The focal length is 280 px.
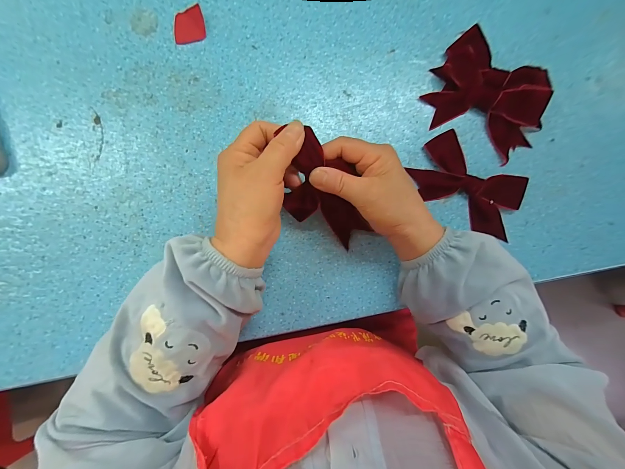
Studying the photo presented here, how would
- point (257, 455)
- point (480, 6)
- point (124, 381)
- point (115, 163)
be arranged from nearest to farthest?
point (257, 455), point (124, 381), point (115, 163), point (480, 6)

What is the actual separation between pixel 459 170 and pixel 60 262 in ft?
1.489

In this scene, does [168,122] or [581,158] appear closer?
[168,122]

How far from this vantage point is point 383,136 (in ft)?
1.077

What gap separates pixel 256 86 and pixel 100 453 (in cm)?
36.0

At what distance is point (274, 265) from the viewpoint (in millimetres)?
316

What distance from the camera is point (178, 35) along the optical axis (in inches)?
12.15

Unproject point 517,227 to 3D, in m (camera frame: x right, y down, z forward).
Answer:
(0.249, -0.008, 0.340)

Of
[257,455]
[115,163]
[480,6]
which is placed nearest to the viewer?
[257,455]

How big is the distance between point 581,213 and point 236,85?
1.457ft

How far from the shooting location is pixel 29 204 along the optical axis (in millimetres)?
296

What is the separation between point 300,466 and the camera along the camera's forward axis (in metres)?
0.181

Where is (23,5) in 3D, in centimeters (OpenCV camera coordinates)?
(-30.4, -24.1, 29.4)

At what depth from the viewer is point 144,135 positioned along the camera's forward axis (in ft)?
1.001

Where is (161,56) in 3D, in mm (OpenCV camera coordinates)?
(-166, -196, 307)

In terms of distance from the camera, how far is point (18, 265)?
295 millimetres

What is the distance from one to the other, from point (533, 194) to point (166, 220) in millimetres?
432

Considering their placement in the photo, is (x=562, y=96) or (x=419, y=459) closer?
(x=419, y=459)

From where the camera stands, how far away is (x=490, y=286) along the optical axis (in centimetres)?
25.6

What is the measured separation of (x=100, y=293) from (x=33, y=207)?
0.376 feet

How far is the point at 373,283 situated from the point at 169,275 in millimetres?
212

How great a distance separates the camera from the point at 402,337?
42.5 centimetres
